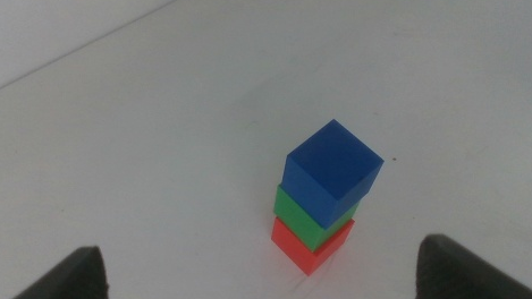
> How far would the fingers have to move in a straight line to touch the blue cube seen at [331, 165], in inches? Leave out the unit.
9.8
